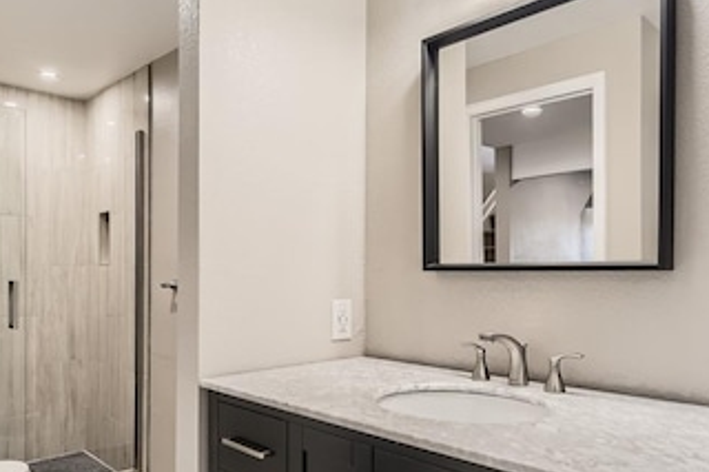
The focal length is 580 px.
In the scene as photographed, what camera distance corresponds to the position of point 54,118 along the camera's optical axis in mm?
3861

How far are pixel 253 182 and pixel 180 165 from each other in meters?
0.20

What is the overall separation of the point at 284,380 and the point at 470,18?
1163 mm

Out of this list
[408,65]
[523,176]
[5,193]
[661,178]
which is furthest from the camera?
[5,193]

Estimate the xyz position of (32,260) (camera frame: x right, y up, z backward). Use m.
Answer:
(-1.89, -0.16, -3.52)

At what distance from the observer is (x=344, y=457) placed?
114cm

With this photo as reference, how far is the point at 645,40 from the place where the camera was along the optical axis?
1342 millimetres

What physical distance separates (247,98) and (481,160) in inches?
27.2

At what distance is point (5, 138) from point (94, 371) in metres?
1.46

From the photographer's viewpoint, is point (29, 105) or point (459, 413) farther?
point (29, 105)

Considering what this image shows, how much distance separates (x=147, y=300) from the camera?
10.9 ft

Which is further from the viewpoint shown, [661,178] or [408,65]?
[408,65]

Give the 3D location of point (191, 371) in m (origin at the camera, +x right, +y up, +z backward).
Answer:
(-0.44, -0.37, -1.57)

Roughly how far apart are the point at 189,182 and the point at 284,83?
434 mm

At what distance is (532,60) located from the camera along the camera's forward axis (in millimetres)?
1573

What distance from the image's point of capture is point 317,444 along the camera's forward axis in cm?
120

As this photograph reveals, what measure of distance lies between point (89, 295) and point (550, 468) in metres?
3.50

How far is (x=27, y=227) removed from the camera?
11.2 ft

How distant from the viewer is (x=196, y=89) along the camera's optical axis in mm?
1616

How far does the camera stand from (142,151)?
11.0 ft

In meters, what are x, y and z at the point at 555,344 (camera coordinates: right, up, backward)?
(0.53, -0.29, -1.47)

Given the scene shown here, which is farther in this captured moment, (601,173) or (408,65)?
(408,65)

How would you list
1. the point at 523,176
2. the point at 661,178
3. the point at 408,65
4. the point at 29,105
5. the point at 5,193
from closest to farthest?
the point at 661,178 < the point at 523,176 < the point at 408,65 < the point at 5,193 < the point at 29,105
